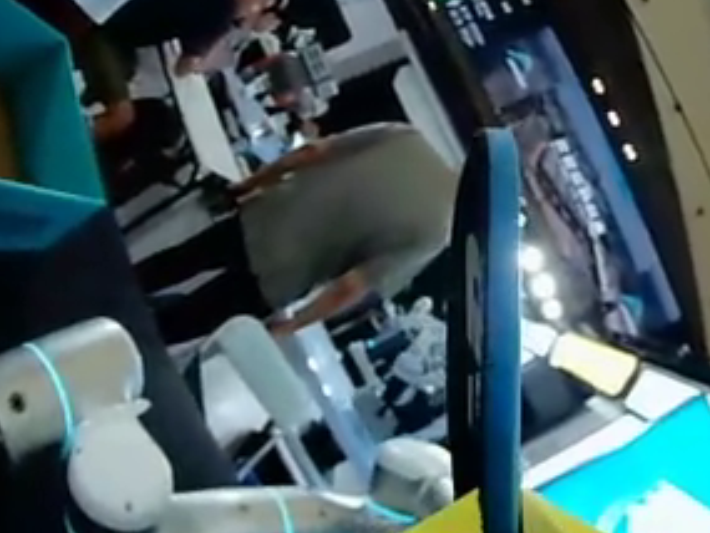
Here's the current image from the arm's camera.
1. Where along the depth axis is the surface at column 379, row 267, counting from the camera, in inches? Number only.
61.1
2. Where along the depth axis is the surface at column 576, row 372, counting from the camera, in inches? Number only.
208.9
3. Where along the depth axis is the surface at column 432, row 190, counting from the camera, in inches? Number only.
61.3
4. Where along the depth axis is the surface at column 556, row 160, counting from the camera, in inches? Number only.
249.8
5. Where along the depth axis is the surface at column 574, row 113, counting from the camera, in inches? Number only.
248.4
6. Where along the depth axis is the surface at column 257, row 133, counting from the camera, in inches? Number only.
120.8
